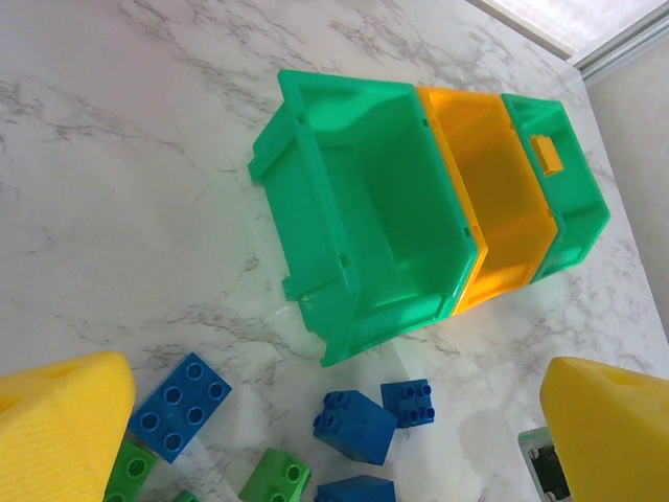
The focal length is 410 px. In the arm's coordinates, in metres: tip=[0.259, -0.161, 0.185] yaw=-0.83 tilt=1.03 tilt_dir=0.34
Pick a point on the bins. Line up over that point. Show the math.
Bins: at (310, 213)
Going straight down, the gripper lands at: (179, 396)
Gap right in the image ~ 0.056 m
Gap up in the image ~ 0.110 m
Image right, in the arm's axes = (cos(yaw), sin(yaw)) = (cos(-0.83), sin(-0.83)) = (0.675, -0.738)
Image up, in the arm's axes = (-sin(yaw), cos(yaw)) = (0.738, 0.675)
Move = gap right * image right + gap up * image up = 0.056 * (0.675, -0.738) + 0.110 * (0.738, 0.675) = (0.119, 0.033) m
New position = tip + move = (0.259, -0.161) + (0.119, 0.033) = (0.378, -0.128) m
Distance to move = sqrt(0.119**2 + 0.033**2) = 0.123 m
Lined up before the move (within 0.02 m)? 0.123 >= 0.02, so no
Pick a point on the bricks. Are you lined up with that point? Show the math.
Bricks: at (355, 427)
Going straight down, the gripper lands at: (179, 396)
Gap right in the image ~ 0.107 m
Gap up in the image ~ -0.014 m
Image right, in the arm's axes = (cos(yaw), sin(yaw)) = (cos(-0.83), sin(-0.83)) = (0.675, -0.738)
Image up, in the arm's axes = (-sin(yaw), cos(yaw)) = (0.738, 0.675)
Move = gap right * image right + gap up * image up = 0.107 * (0.675, -0.738) + (-0.014) * (0.738, 0.675) = (0.062, -0.088) m
New position = tip + move = (0.259, -0.161) + (0.062, -0.088) = (0.321, -0.249) m
Distance to move = sqrt(0.062**2 + (-0.088)**2) = 0.108 m
Lined up (within 0.02 m)? 0.108 >= 0.02, so no
